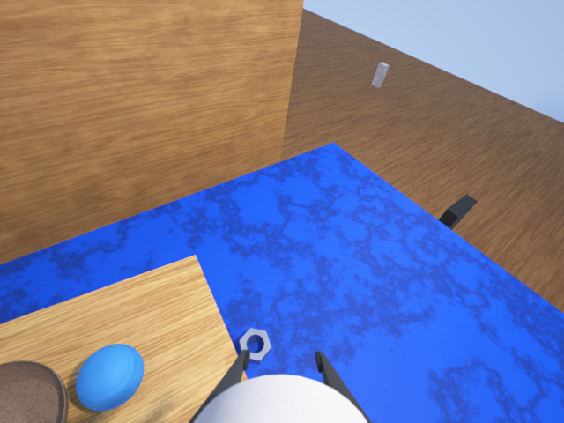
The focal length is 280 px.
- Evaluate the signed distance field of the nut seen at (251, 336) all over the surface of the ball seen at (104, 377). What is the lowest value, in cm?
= 11.7
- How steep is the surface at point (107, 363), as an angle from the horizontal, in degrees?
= 9
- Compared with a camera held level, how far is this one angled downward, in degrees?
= 47
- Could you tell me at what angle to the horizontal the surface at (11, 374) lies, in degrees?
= 61
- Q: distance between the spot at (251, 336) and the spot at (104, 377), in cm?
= 17.2
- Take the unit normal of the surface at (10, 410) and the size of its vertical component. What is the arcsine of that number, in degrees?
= 90
